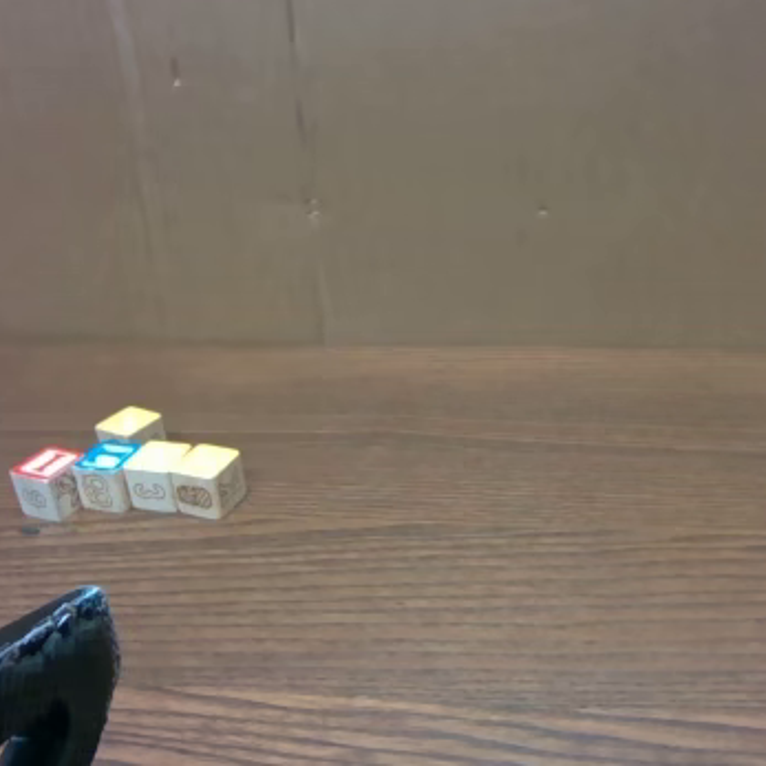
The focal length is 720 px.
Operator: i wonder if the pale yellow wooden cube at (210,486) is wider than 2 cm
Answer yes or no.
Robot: Yes.
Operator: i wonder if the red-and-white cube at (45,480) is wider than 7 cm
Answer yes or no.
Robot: No.
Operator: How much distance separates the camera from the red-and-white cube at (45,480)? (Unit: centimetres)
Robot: Depth: 41.1 cm.
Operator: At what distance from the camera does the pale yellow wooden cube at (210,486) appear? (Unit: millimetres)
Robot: The pale yellow wooden cube at (210,486) sits about 410 mm away.
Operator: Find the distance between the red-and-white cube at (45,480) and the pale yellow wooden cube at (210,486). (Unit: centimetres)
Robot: Just about 9.7 cm.
